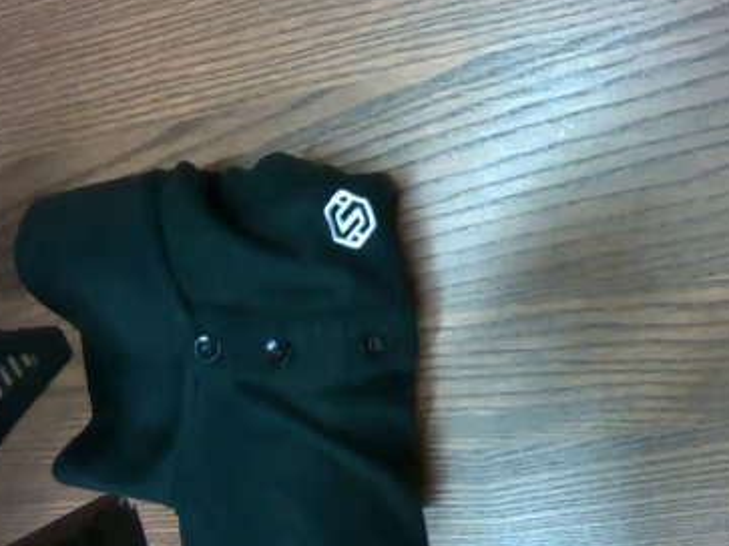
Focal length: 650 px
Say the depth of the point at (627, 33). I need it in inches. Roughly 11.1 in from the viewpoint.
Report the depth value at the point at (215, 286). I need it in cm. I'd say 31.1 cm.
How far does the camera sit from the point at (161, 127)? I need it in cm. Close to 35.7 cm.
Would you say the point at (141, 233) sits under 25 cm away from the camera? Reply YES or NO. NO.
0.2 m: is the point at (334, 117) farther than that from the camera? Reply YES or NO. YES.
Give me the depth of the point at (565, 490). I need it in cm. The point at (565, 490) sits about 32.0 cm away.
